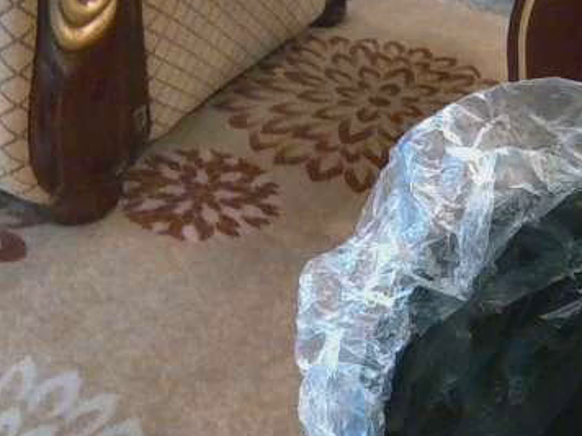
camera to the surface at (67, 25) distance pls 678 mm
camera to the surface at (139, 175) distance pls 940 mm
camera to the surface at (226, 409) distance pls 625 mm
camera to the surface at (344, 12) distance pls 1460 mm
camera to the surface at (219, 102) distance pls 1134 mm
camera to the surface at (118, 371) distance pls 651 mm
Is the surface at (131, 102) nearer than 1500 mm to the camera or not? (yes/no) yes
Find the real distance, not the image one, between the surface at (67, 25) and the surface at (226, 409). 415 mm
